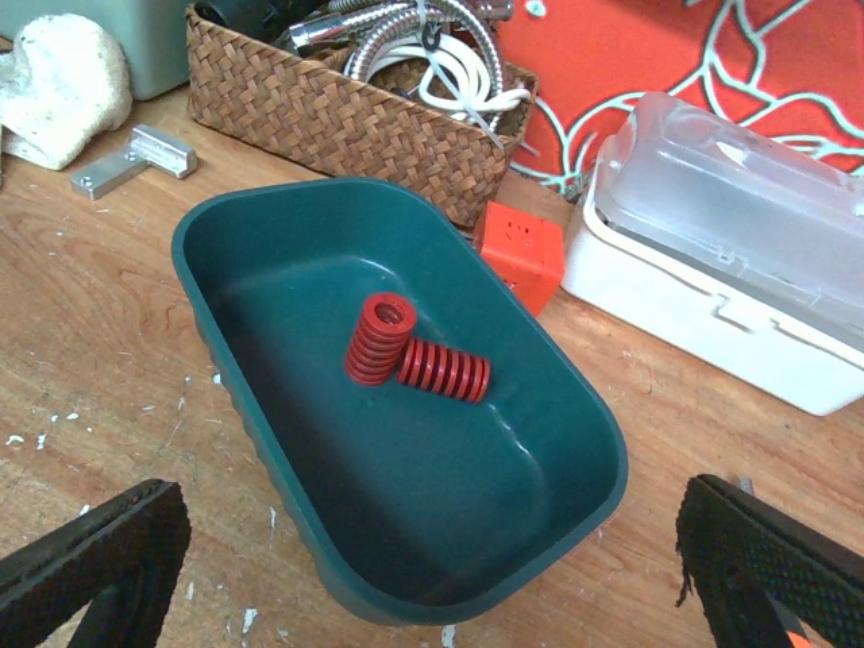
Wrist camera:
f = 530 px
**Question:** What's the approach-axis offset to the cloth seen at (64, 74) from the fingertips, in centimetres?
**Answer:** 31.5

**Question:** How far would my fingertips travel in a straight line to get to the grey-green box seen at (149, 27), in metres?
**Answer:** 0.425

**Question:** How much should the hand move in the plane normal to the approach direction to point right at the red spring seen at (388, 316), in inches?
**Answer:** 1.1 to the left and 2.3 down

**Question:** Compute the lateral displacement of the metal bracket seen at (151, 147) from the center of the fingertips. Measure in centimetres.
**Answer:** 20.5 to the left

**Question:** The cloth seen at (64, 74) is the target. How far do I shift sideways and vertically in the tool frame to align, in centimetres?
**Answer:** 25.4 to the left and 6.3 up

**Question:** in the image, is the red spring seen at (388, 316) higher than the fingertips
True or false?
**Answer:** True.

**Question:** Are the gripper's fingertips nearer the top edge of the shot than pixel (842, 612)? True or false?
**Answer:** True.

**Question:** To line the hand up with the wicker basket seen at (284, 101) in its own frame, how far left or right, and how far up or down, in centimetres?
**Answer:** 11.5 to the left and 4.3 up

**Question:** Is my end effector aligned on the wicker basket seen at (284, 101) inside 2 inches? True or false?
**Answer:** False.

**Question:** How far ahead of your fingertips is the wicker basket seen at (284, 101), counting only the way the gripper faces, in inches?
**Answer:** 13.8

